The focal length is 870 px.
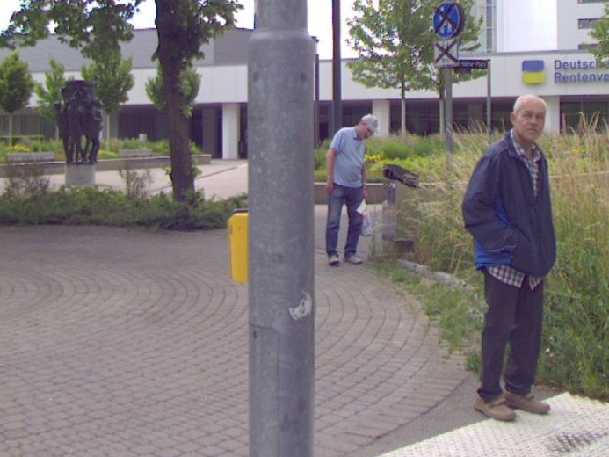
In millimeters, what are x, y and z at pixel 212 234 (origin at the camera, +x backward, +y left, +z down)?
(-12728, 1364, 73)

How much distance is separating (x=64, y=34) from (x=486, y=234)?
11.9 meters

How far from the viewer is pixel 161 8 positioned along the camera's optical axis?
15368 mm

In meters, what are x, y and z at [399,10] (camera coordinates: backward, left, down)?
(-26.42, -2.88, -6.39)

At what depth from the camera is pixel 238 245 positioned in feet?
38.0

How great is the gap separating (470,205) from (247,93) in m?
50.5

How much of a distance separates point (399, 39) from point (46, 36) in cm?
1343

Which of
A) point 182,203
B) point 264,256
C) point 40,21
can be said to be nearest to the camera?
point 264,256

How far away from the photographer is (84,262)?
10026 millimetres

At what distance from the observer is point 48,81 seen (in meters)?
50.5

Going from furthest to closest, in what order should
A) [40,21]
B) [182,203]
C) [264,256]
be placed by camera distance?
1. [40,21]
2. [182,203]
3. [264,256]

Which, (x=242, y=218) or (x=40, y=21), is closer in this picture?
(x=242, y=218)

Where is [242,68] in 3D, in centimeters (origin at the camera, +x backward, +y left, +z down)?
(-5432, 396, -970)

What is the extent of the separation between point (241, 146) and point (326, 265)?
4678 cm

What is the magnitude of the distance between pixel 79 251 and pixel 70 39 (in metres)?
5.34

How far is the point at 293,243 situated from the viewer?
1180 cm

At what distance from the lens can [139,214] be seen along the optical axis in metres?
13.8

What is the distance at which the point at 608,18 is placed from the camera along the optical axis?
2836 cm

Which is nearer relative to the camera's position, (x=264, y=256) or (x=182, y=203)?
(x=264, y=256)

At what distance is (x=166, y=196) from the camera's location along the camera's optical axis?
1668 cm

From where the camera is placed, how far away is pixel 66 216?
14245 mm

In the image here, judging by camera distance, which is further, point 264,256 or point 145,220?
point 145,220

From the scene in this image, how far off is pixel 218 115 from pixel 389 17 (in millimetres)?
40869
